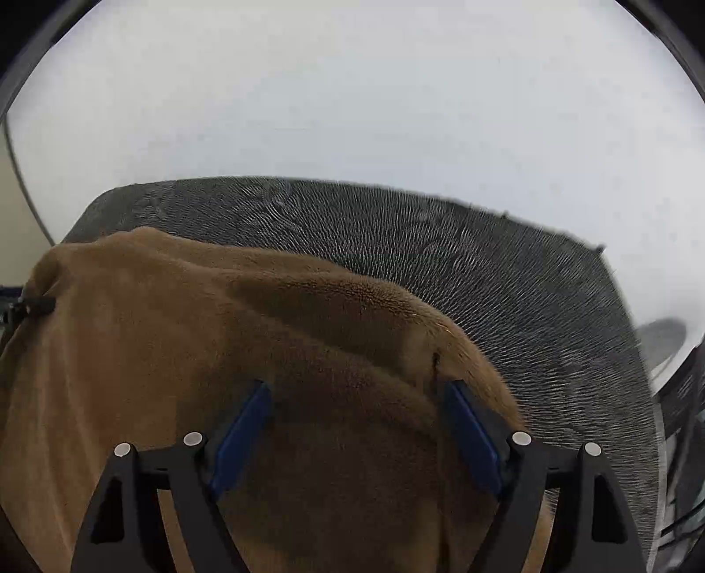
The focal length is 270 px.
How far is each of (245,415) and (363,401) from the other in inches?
1.93

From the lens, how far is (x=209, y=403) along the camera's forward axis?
0.359 ft

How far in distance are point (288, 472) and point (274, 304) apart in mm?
79

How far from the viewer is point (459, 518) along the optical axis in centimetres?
7.8

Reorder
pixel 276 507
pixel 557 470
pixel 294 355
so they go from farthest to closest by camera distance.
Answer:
pixel 294 355 > pixel 276 507 > pixel 557 470

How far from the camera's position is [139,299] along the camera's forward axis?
0.446ft

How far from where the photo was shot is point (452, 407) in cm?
9.8

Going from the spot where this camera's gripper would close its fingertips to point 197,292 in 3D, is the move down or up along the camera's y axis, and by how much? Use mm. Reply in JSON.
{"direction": "up", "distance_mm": 43}

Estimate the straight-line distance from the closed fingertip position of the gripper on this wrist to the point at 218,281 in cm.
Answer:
9.2

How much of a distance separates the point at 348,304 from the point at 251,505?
0.335 feet

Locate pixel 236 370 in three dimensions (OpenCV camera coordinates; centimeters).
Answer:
(-5.7, 3.1, 11.8)

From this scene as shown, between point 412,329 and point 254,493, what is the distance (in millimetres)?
100

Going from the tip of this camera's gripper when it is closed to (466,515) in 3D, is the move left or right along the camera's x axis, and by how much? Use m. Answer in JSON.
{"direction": "right", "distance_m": 0.043}

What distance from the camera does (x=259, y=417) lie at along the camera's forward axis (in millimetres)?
96

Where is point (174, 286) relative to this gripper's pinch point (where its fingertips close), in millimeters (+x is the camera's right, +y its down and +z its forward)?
(-111, -48, 9)

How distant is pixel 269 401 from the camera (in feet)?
0.351

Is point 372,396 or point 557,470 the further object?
point 372,396

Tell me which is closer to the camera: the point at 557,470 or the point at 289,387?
the point at 557,470

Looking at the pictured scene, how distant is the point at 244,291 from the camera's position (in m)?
0.135

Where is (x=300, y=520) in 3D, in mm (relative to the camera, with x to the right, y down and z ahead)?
(-22, 88, 83)

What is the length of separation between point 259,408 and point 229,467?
0.107 feet

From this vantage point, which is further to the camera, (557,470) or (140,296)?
(140,296)

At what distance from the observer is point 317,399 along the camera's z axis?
0.365 feet

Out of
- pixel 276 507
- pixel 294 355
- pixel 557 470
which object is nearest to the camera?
pixel 557 470

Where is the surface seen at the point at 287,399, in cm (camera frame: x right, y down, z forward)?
(-3.0, 4.1, 11.2)

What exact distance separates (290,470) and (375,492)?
3.6 centimetres

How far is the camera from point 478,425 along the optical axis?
0.077 m
